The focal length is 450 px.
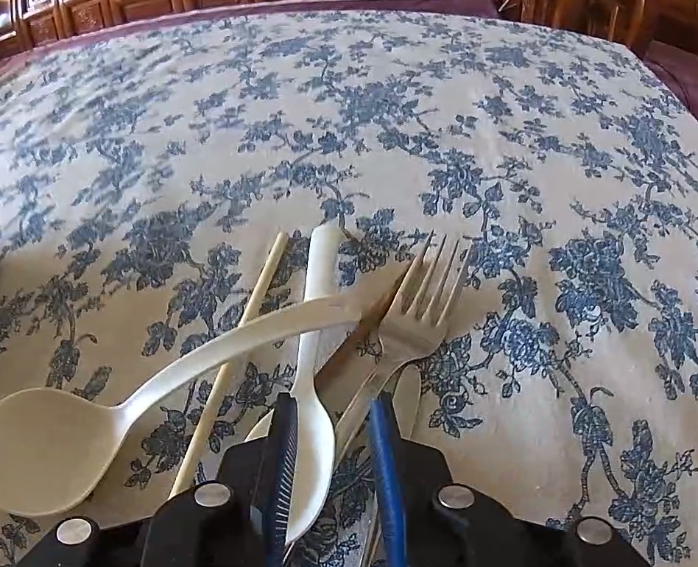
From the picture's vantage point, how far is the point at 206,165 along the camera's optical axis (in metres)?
0.281

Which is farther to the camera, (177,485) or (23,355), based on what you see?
(23,355)

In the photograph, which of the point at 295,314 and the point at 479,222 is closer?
the point at 295,314

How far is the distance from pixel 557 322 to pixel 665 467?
82 millimetres

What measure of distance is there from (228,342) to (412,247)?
105 millimetres

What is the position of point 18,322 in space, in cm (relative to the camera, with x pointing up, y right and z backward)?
(-2.0, -18.0, -20.0)

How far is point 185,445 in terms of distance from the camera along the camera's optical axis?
0.156 meters

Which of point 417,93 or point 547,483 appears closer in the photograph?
point 547,483

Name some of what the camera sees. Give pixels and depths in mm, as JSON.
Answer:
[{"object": "metal fork", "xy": [410, 310], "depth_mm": 193}, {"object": "large white spoon", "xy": [42, 450], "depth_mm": 135}, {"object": "chopstick", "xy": [208, 416], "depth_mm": 158}, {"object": "small white spoon", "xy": [310, 458], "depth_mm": 147}]

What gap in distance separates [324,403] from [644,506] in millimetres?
133

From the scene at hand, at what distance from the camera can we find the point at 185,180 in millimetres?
273

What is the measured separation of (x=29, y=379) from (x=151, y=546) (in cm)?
16.7

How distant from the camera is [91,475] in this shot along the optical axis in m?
0.137

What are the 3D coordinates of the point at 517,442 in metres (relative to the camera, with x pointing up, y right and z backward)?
(-0.058, 0.063, -0.152)

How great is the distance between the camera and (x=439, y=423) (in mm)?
160

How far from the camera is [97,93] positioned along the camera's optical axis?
0.404 metres

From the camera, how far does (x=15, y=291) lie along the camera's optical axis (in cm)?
21.5

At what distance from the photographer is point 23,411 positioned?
0.142 meters
